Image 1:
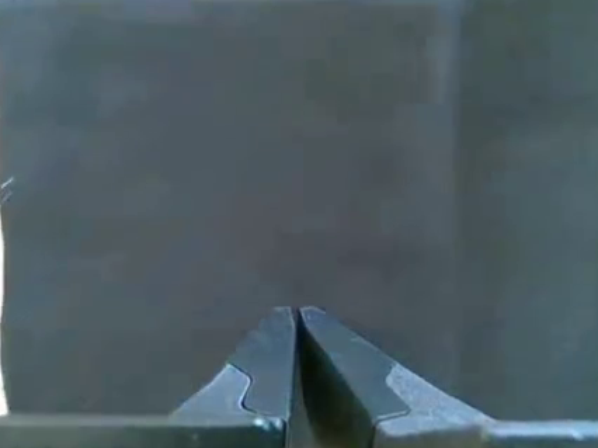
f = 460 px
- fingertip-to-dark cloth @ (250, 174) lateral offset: 0.8 centimeters to the left
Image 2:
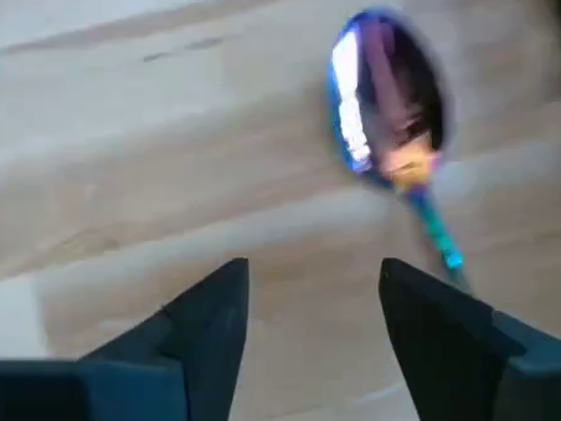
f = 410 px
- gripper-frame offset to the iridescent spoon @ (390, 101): 3.0 centimeters to the right, 3.9 centimeters up, 5.8 centimeters forward
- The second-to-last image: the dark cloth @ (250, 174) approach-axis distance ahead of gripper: 1.0 centimeters
